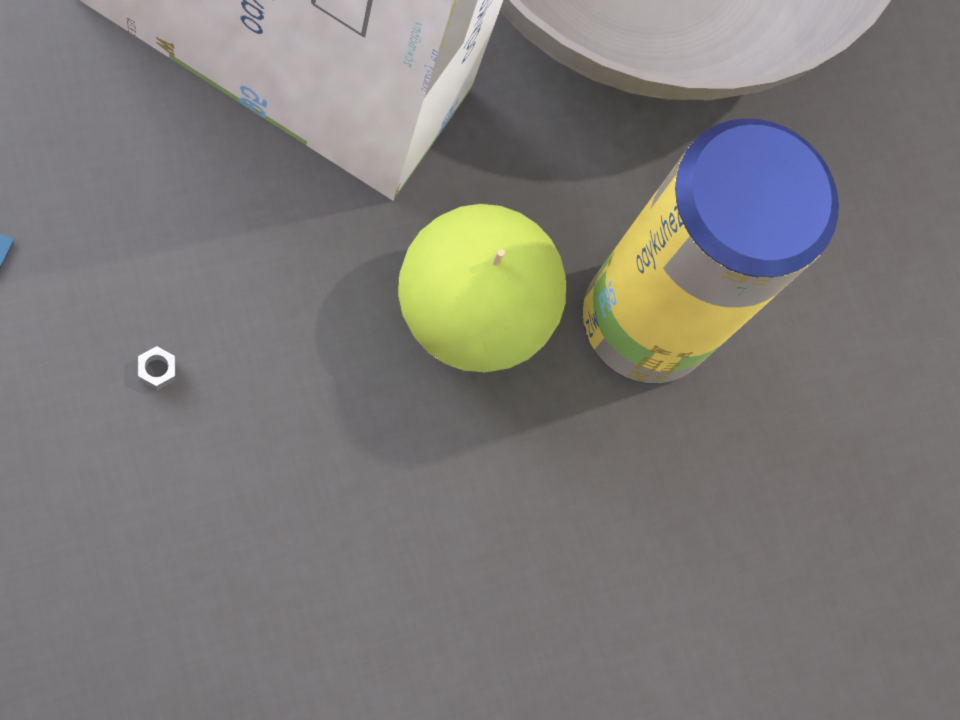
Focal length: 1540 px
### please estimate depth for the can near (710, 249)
I'd estimate 47.0 centimetres.

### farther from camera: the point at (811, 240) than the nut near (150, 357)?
No.

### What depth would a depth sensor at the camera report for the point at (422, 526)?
Looks like 56.5 centimetres.

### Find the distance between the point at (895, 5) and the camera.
I'd estimate 66.2 centimetres.

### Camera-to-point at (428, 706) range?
Its depth is about 54.7 centimetres.

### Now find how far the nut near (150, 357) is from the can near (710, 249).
Best guess: 21.3 centimetres.

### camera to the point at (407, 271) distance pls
It's about 55.1 centimetres away.

